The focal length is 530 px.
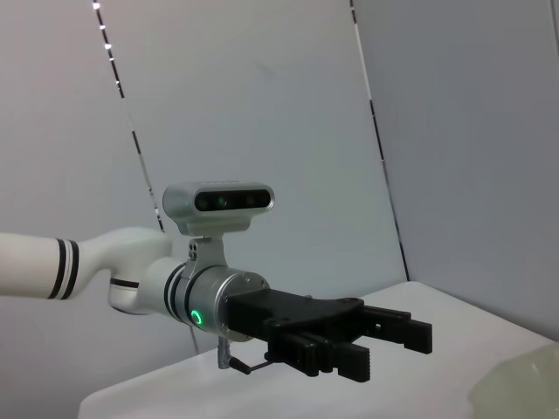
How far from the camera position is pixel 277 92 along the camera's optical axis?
0.863 metres

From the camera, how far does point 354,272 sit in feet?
3.119

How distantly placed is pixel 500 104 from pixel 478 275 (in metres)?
0.268

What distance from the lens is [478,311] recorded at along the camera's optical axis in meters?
0.782

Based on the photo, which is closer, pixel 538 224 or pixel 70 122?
pixel 538 224

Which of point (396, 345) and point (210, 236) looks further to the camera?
point (396, 345)

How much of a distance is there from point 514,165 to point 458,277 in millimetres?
248

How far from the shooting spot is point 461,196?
75.9 centimetres

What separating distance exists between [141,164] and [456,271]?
1.695 ft

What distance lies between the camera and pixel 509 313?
0.739 meters

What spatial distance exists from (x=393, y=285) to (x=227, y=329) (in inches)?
24.87

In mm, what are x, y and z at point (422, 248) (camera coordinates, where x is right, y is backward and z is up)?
(234, -907, -64)

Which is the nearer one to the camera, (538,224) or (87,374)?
(538,224)

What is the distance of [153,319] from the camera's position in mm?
853

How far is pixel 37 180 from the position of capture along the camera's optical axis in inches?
30.52

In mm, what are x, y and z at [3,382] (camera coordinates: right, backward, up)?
(-421, -796, -257)

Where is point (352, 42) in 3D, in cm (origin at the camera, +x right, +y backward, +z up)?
(11.2, -88.6, 28.1)

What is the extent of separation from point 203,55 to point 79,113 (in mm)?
205

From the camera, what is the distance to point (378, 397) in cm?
62.3

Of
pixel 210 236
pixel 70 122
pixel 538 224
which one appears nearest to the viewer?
pixel 210 236

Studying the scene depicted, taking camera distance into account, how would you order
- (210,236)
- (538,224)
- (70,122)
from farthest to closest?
(70,122)
(538,224)
(210,236)

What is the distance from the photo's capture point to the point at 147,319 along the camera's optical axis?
85.1 cm

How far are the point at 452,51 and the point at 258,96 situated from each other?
0.311 m
